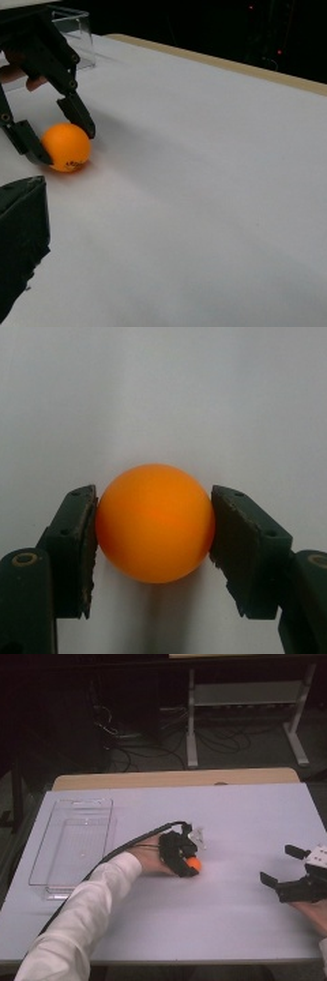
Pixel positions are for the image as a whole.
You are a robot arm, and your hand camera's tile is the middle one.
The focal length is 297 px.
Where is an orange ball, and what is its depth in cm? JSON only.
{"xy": [154, 523], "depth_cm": 7.6}
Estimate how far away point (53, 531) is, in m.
0.071
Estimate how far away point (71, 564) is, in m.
0.070
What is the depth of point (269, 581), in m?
0.068
